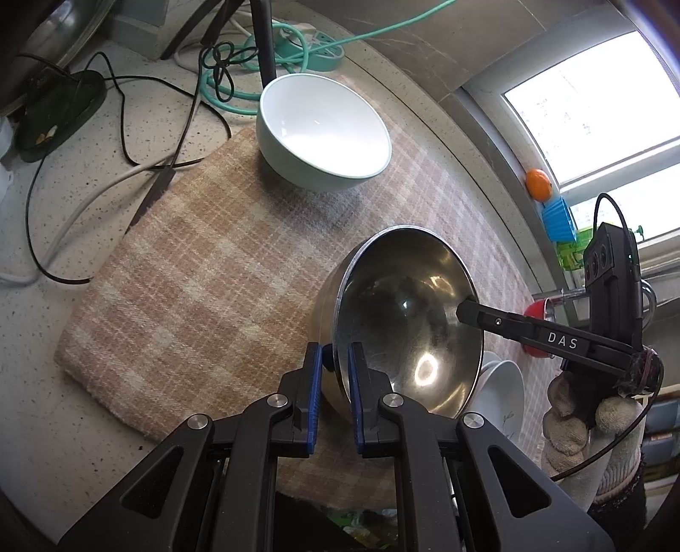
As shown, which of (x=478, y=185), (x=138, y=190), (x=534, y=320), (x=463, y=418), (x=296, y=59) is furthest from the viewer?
(x=478, y=185)

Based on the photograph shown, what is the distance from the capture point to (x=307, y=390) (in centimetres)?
8.5

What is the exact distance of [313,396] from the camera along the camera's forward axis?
0.082 m

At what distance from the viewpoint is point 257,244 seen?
18.6 centimetres

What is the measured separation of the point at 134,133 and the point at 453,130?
496mm

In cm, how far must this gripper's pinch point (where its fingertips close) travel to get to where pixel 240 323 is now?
7.5

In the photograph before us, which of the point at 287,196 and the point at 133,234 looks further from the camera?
the point at 287,196

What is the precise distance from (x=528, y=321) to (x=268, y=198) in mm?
210

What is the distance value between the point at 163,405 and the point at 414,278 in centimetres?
20.6

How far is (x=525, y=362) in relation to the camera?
1.239 feet

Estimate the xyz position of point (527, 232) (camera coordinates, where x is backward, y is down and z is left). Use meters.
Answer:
(-0.480, -0.115, -0.445)

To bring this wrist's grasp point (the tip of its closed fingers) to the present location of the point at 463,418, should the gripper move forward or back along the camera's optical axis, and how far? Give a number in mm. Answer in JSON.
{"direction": "back", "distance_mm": 65}

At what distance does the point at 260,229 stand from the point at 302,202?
1.78 inches

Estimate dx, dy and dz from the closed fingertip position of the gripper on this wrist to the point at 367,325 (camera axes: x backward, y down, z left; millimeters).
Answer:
(-54, -4, -23)

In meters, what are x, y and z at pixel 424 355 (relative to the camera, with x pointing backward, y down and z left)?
(-0.197, 0.059, -0.072)

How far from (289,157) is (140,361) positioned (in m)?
0.162

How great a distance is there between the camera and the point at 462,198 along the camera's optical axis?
1.146 ft

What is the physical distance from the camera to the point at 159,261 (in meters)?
0.146

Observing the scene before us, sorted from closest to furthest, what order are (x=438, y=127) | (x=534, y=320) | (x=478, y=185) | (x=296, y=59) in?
(x=534, y=320), (x=296, y=59), (x=438, y=127), (x=478, y=185)

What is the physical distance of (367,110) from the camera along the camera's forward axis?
19.2 centimetres

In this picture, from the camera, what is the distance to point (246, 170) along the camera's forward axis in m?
0.189

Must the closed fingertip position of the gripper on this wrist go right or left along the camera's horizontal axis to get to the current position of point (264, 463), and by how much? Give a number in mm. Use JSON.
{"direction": "left", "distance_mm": 17}

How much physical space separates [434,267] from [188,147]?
245 millimetres

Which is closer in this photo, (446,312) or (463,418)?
(463,418)

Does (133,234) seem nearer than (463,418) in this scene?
No

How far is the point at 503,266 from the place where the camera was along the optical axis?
0.380 m

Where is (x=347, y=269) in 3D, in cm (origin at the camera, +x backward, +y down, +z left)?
(-13.6, -0.7, -0.6)
